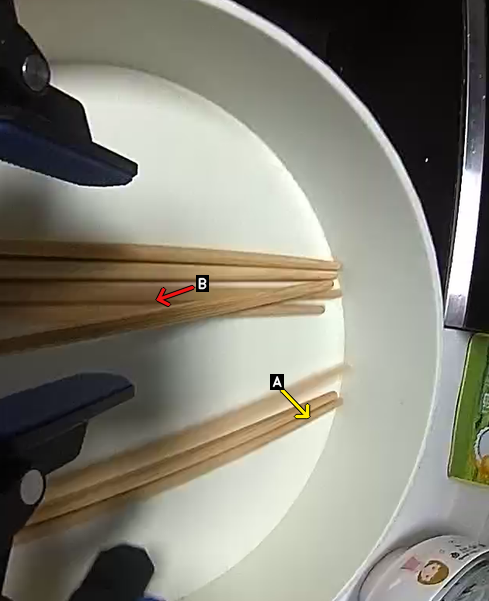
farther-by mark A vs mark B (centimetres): 4.6
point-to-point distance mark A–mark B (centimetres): 10.1
